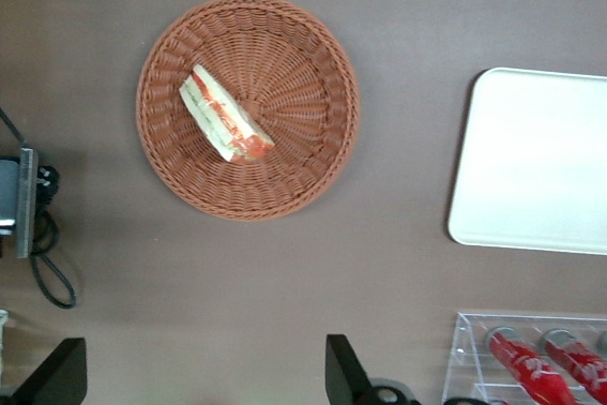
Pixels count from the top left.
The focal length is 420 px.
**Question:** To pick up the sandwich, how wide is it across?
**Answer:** approximately 0.056 m

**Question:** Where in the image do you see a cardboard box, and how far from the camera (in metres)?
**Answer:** not in this picture

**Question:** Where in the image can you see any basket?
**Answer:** [302, 59]

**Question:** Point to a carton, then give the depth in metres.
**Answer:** not in the image

